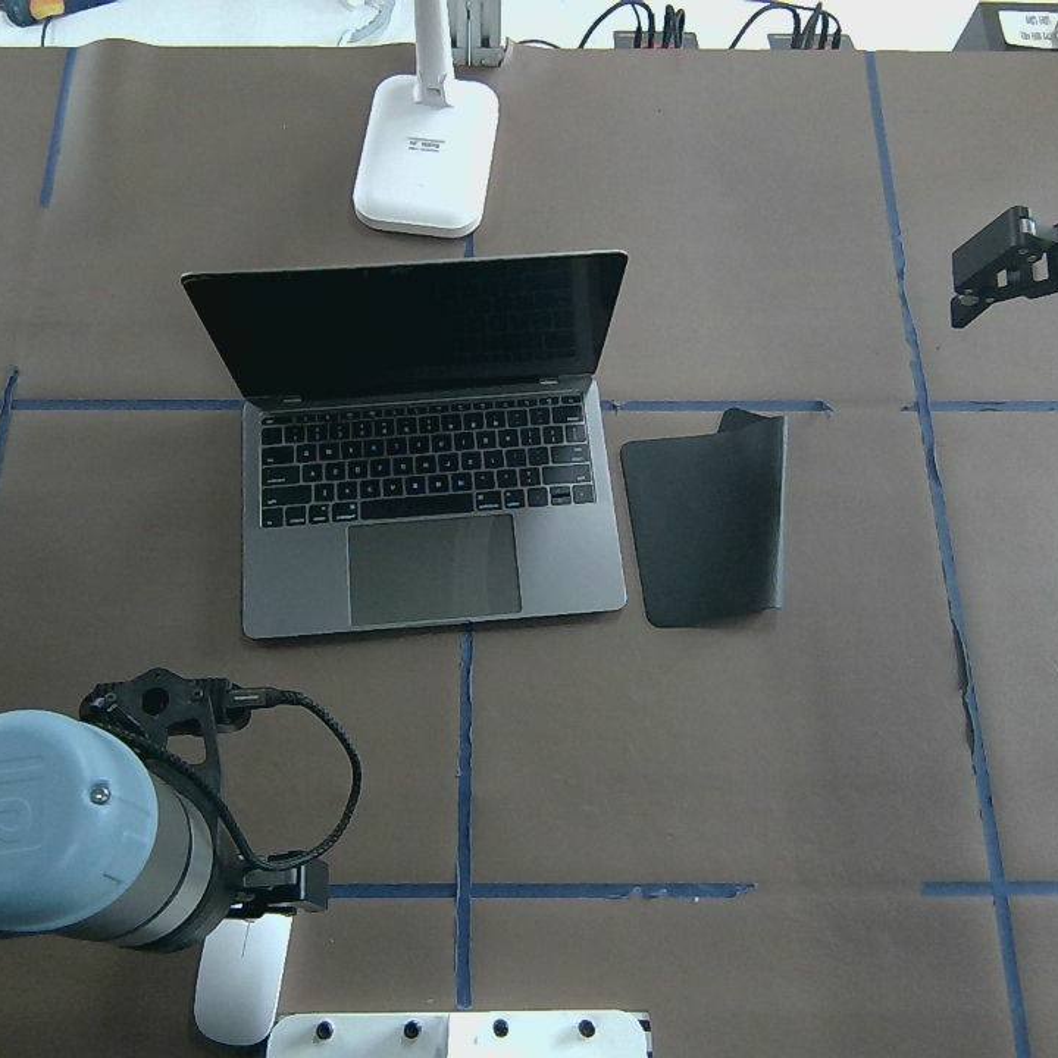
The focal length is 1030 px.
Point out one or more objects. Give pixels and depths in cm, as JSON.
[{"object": "grey laptop", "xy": [462, 409], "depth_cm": 88.9}]
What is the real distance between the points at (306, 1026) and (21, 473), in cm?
49.9
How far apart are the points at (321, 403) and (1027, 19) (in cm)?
87.3
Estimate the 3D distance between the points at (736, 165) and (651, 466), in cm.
33.1
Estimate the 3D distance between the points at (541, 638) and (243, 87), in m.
0.632
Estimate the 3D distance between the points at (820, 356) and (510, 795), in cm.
47.3
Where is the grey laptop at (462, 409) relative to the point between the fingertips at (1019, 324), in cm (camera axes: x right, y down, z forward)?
-38.1, 3.4, 19.8
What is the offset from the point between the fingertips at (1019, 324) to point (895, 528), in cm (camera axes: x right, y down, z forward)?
-1.7, 13.7, 16.7
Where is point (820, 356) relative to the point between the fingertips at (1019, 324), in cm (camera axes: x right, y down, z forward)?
-6.1, -1.6, 22.6
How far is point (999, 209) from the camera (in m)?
0.979
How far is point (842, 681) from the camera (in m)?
0.817
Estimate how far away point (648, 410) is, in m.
0.896
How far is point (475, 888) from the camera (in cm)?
75.8
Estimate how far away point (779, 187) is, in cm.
98.4
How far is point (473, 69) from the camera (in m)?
1.014
